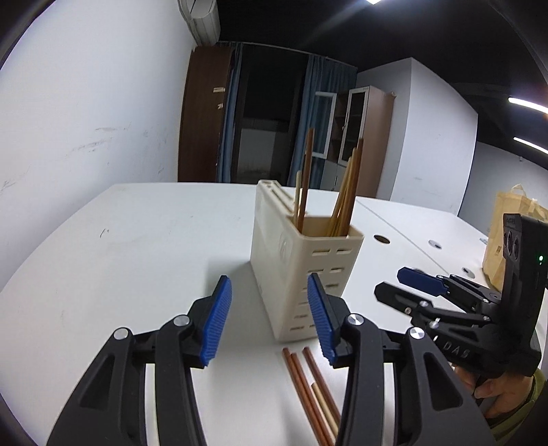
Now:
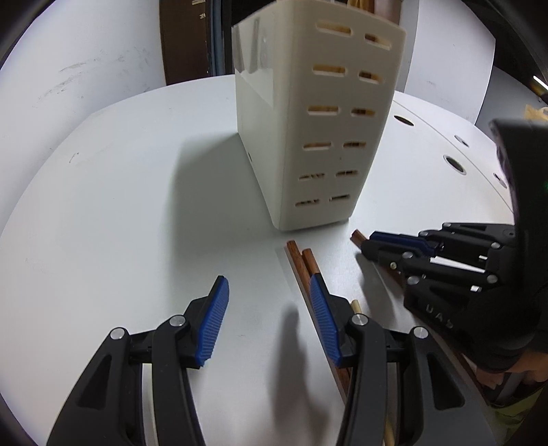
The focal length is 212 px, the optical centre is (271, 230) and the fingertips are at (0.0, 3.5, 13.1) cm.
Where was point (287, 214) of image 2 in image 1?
[287, 325]
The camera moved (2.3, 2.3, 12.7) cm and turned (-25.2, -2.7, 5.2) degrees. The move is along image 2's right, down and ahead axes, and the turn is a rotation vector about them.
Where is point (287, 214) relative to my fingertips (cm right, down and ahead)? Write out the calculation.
Match in image 1: (287, 325)
Lens distortion: too large to triangulate
Estimated depth: about 15.7 cm
Right of the camera = (x - centre x) * depth / focal length = (287 - 271) * 15.7 / 212 = 1.2 cm
Down from the camera = (y - centre y) * depth / focal length = (214 - 230) * 15.7 / 212 = -1.2 cm
Offset = (right, down, depth) - fingertips = (1.2, -1.2, 15.7) - (0.0, 3.5, 13.1) = (1.2, -4.7, 2.6) cm
Is that point where the fingertips would close? no
